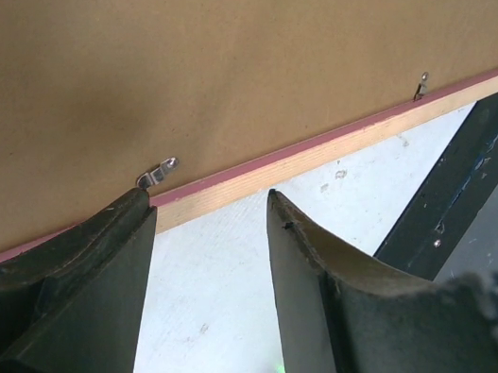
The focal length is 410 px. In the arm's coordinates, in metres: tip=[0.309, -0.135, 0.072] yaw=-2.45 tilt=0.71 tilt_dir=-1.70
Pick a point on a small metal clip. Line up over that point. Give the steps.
Small metal clip: pixel (152, 177)
Going straight down, the gripper lands at: (150, 146)
Offset right in the picture ≈ -0.001 m
Offset up in the picture ≈ -0.016 m
Picture right, in the arm's axes = (cos(yaw), sin(yaw)) = (cos(-2.45), sin(-2.45)) = (-0.770, -0.638)
Picture up, in the arm's axes = (-sin(yaw), cos(yaw)) = (0.638, -0.770)
Move = offset right × picture right + offset up × picture up = -0.001 × (-0.770, -0.638) + (-0.016) × (0.638, -0.770) = (-0.009, 0.013) m
New position = tip + move = (0.309, -0.135) + (-0.009, 0.013) = (0.300, -0.122) m
Length of the move = √((-0.009)² + 0.013²) = 0.016 m
Lined up before moving (within 0.02 m)? 0.016 < 0.02, so yes
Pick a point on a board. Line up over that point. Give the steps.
Board: pixel (77, 49)
Going straight down, the gripper lands at: (150, 146)
Offset right in the picture ≈ -0.027 m
Offset up in the picture ≈ 0.047 m
Picture right, in the arm's axes = (cos(yaw), sin(yaw)) = (cos(-2.45), sin(-2.45)) = (-0.770, -0.638)
Picture up, in the arm's axes = (-sin(yaw), cos(yaw)) = (0.638, -0.770)
Move = offset right × picture right + offset up × picture up = -0.027 × (-0.770, -0.638) + 0.047 × (0.638, -0.770) = (0.051, -0.019) m
New position = tip + move = (0.309, -0.135) + (0.051, -0.019) = (0.360, -0.154) m
Length of the move = √(0.051² + (-0.019)²) = 0.054 m
Lined up before moving (within 0.02 m)? 0.054 ≥ 0.02, so no
